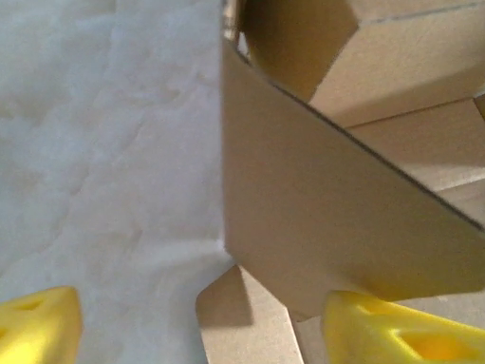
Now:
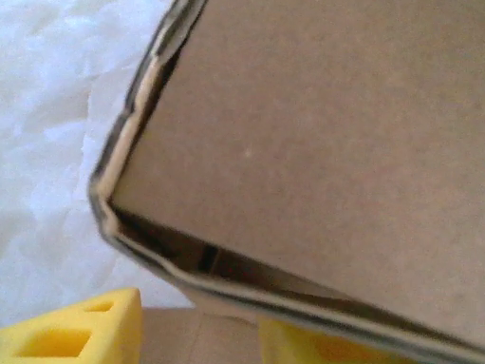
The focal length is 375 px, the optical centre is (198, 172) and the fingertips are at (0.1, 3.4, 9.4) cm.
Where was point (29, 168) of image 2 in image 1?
[64, 53]
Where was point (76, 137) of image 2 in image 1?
[105, 29]
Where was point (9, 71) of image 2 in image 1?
out of view
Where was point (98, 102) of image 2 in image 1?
out of view
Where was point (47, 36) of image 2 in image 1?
out of view
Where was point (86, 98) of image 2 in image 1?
out of view
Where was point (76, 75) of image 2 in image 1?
out of view
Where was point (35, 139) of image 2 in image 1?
[69, 28]
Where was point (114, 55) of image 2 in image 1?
out of view
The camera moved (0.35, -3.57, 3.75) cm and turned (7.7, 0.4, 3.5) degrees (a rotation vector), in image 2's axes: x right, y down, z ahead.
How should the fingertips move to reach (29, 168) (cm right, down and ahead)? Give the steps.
Same point in image 1: (64, 53)
Lens distortion: small
Corrected for the turn = (64, 53) rotated by (-7.7, -0.4, -3.5) degrees = (60, 114)
Disparity in y = 114 − 168 = -54 px
Pixels from centre = 114 − 172 = -58 px
Depth = (focal length × move down − pixels from centre × move ahead) ÷ disparity = (375 × (-3.57) − (-58) × 3.75) ÷ (-54) = (-1338.75 − (-217.5)) ÷ (-54) = -1121.25 ÷ (-54) = 20.8 cm
Right of the camera = (x − centre x) × depth ÷ focal length = (29 − 198) × 20.8 ÷ 375 = -9.4 cm
Down from the camera = (y − centre y) × depth ÷ focal length = (168 − 172) × 20.8 ÷ 375 = -0.2 cm
From the fingertips = (right, down, depth) − fingertips = (-9.4, -0.2, 20.8) − (0.1, 3.4, 9.4) = (-9.5, -3.6, 11.4) cm
Between the fingers? no
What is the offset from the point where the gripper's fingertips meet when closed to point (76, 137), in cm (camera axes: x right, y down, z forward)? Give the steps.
Same point in image 1: (105, 29)
Lens distortion: small
Corrected for the turn = (105, 29) rotated by (-7.7, -0.4, -3.5) degrees = (99, 90)
Disparity in y = 90 − 137 = -47 px
Pixels from centre = 90 − 172 = -82 px
Depth = (focal length × move down − pixels from centre × move ahead) ÷ disparity = (375 × (-3.57) − (-82) × 3.75) ÷ (-47) = (-1338.75 − (-307.5)) ÷ (-47) = -1031.25 ÷ (-47) = 21.9 cm
Right of the camera = (x − centre x) × depth ÷ focal length = (76 − 198) × 21.9 ÷ 375 = -7.1 cm
Down from the camera = (y − centre y) × depth ÷ focal length = (137 − 172) × 21.9 ÷ 375 = -2.0 cm
From the fingertips = (right, down, depth) − fingertips = (-7.1, -2.0, 21.9) − (0.1, 3.4, 9.4) = (-7.2, -5.4, 12.5) cm
Between the fingers? no
